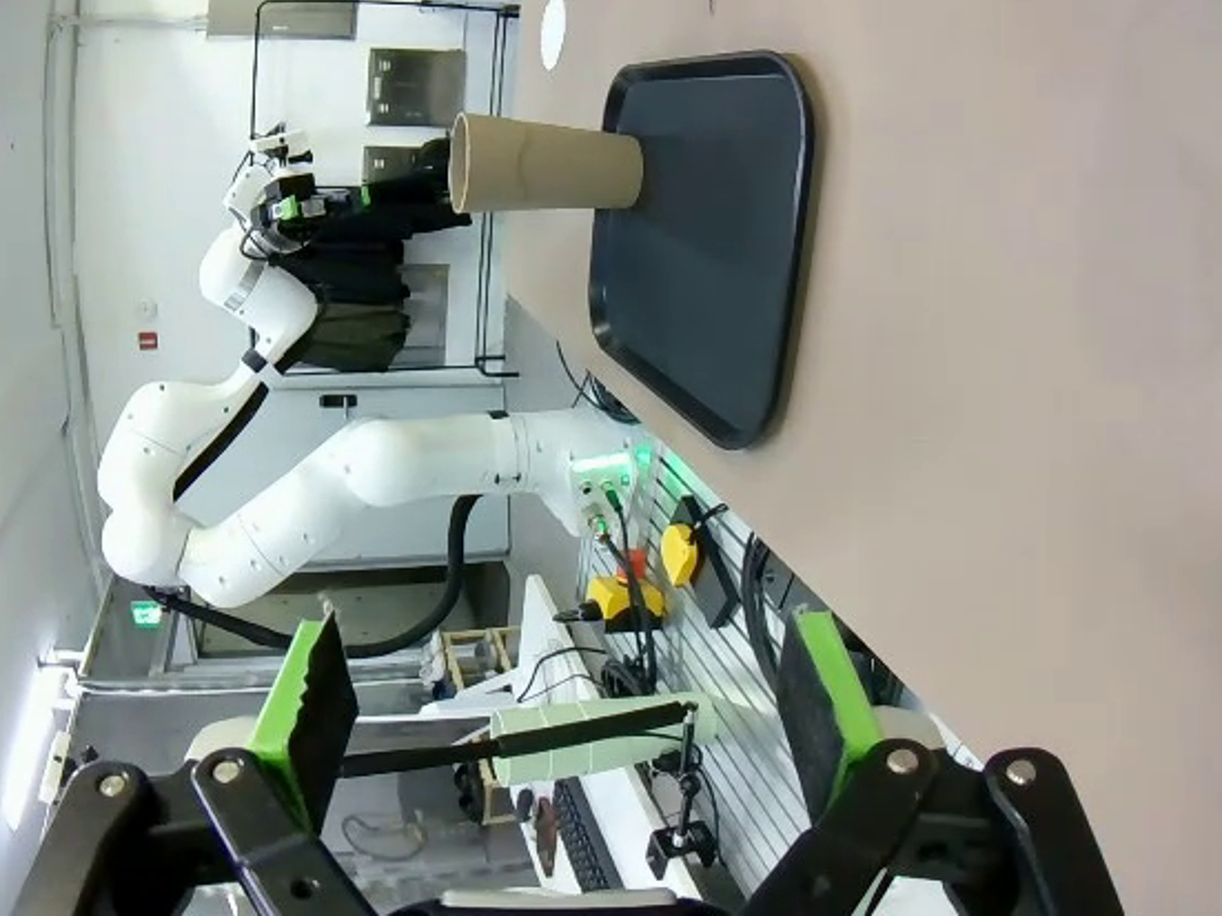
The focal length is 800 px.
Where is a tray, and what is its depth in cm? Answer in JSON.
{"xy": [695, 271], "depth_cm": 59.2}
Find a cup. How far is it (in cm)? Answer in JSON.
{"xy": [506, 163], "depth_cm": 62.8}
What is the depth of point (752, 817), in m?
0.765
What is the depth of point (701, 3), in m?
0.556
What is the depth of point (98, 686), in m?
3.236
